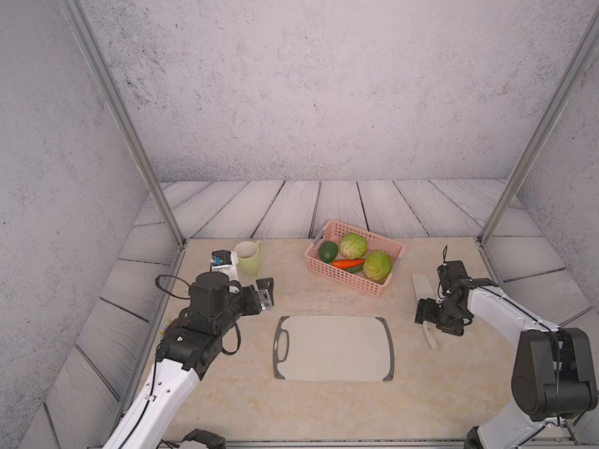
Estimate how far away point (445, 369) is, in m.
0.905
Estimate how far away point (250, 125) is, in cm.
94.2
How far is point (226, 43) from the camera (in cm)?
78.9
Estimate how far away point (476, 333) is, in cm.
98.4
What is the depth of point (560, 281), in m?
0.901
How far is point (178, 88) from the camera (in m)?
0.862
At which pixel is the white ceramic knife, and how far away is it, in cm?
(423, 290), 108.2 cm
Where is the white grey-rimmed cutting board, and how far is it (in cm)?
(341, 348), 95.2 cm
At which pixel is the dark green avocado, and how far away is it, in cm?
(327, 252), 114.9 cm
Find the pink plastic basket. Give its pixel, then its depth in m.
(332, 231), 1.216 m
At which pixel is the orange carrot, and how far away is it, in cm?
(341, 264), 112.8 cm
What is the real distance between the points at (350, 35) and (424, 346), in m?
0.846
